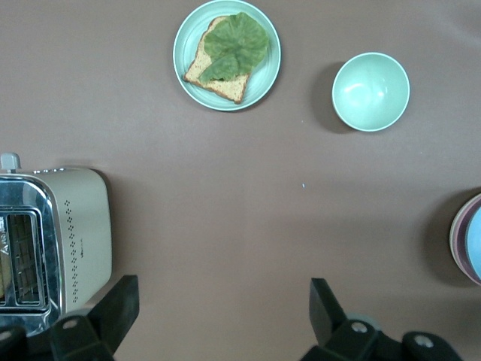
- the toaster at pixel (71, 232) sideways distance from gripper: 0.260 m to the left
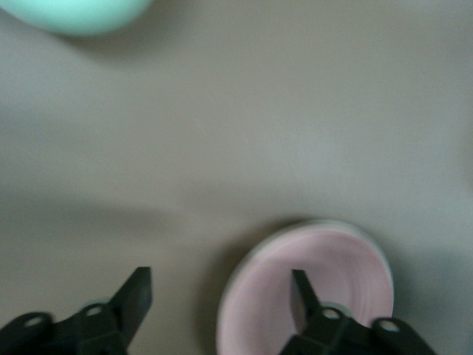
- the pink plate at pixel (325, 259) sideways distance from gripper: 0.097 m to the right
